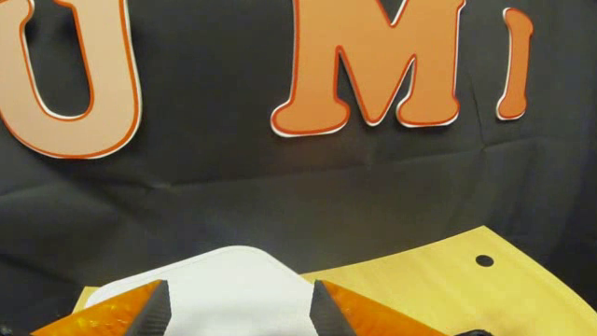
Measured in 3D, the distance from pixel (123,23) to the wooden counter @ (461,297) is 0.89 meters.
In this image, the depth of pixel (1,61) is roughly 0.25 meters.
The wooden counter @ (461,297) sits 0.59 meters from the camera.
Measured from the camera, pixel (367,4) is 0.38 meters away.
